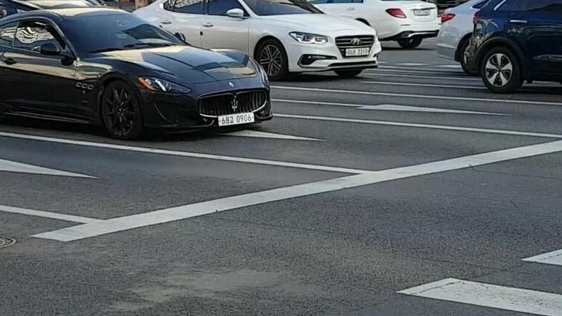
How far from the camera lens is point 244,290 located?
23.4ft

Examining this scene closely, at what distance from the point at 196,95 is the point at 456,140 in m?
2.82

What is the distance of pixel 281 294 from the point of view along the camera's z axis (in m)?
7.01

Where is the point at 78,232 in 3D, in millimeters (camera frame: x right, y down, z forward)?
(-1445, 529, 8907)

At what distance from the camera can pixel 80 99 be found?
14.3 meters

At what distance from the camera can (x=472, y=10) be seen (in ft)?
72.4

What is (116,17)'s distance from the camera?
15371 millimetres

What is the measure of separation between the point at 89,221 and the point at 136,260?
146cm

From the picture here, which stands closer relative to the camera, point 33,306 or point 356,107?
point 33,306

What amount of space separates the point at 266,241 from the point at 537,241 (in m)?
1.79

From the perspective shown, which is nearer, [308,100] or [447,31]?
[308,100]

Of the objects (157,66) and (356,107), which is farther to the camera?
(356,107)

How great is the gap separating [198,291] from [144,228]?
1927mm

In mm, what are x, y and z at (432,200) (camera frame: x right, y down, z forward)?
(1179, 333, 9760)

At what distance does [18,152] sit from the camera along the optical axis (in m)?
13.2

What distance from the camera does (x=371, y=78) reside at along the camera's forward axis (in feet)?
70.5

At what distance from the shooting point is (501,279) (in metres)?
7.21

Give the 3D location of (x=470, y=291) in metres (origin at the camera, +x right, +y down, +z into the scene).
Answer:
(1.05, 0.74, 6.95)

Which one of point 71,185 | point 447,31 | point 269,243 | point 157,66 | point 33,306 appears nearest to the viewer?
point 33,306

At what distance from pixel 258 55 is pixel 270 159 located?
29.6 ft

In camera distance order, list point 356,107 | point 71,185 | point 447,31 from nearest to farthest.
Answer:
1. point 71,185
2. point 356,107
3. point 447,31

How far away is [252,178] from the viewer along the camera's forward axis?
11.0m

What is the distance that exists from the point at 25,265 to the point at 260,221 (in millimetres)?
1937
